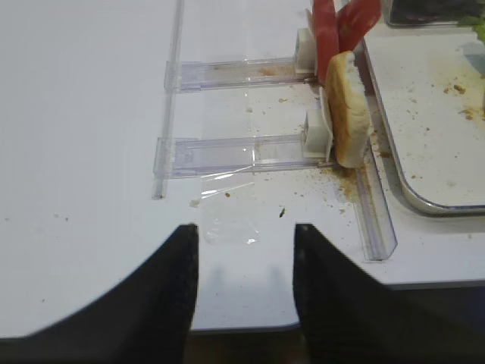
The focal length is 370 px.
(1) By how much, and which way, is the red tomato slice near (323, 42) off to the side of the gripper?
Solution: 2.7 in right.
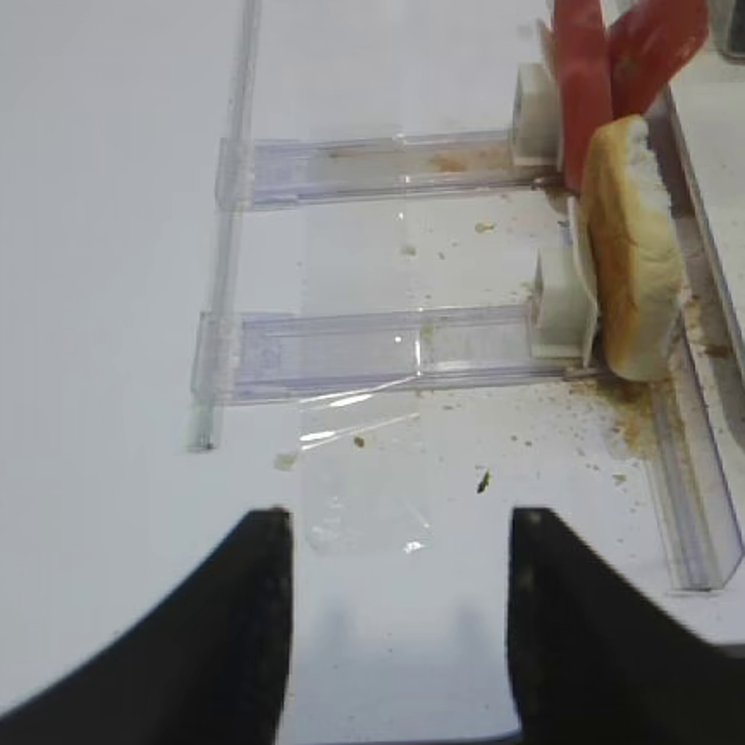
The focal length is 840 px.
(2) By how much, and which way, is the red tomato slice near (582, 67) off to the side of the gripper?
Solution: 2.8 in right.
